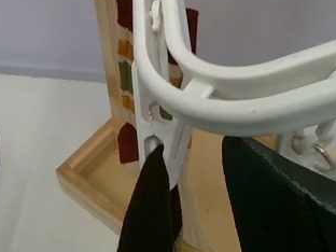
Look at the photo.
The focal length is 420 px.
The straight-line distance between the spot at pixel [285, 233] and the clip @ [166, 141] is 7.4 centimetres.
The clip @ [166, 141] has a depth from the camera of 16.9 centimetres.
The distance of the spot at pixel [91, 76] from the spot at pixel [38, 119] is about 12.0 centimetres.
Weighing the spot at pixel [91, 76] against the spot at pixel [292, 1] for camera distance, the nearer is the spot at pixel [292, 1].
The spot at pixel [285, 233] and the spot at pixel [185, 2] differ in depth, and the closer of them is the spot at pixel [285, 233].
